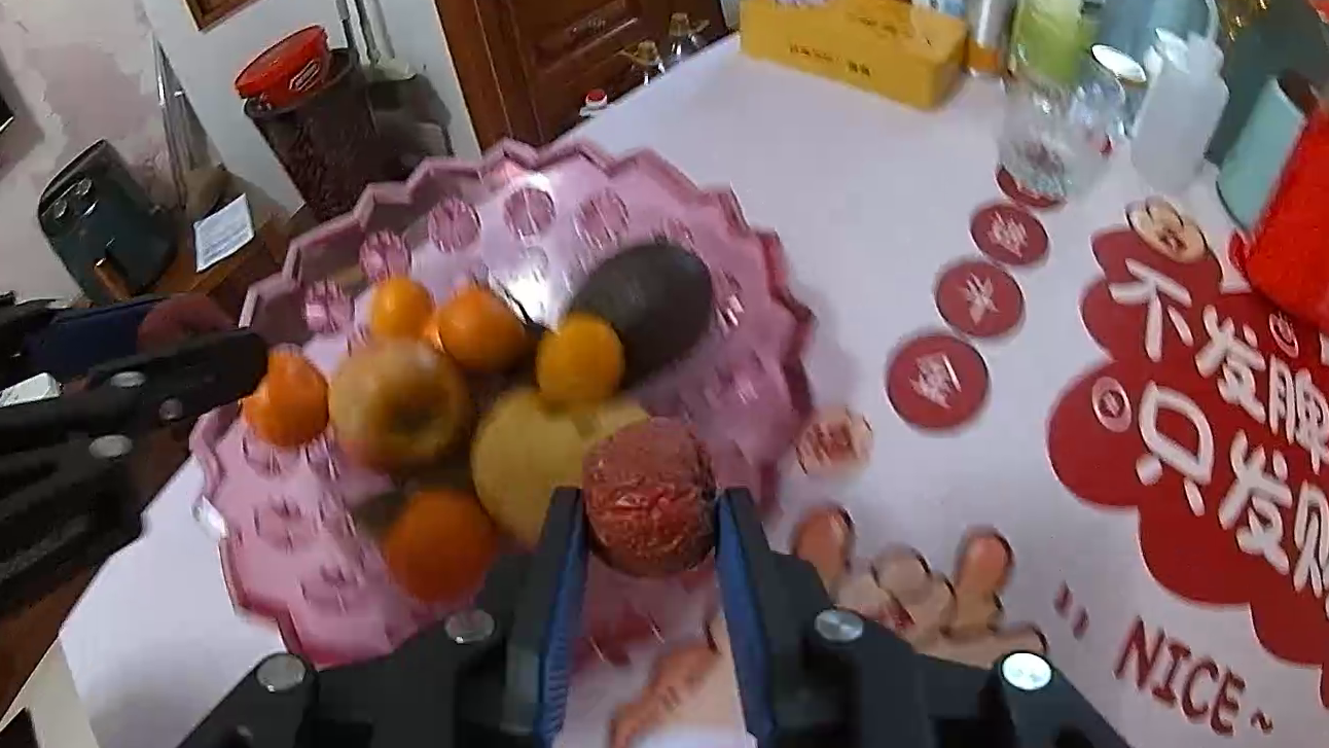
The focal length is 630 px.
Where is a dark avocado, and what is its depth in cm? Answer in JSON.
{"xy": [650, 289], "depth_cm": 24.6}
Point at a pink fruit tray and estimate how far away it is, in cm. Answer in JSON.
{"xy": [519, 220], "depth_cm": 33.1}
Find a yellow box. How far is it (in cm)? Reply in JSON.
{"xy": [845, 34], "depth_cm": 43.4}
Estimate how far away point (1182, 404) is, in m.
0.261
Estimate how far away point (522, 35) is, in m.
1.187
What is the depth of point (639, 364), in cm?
24.8
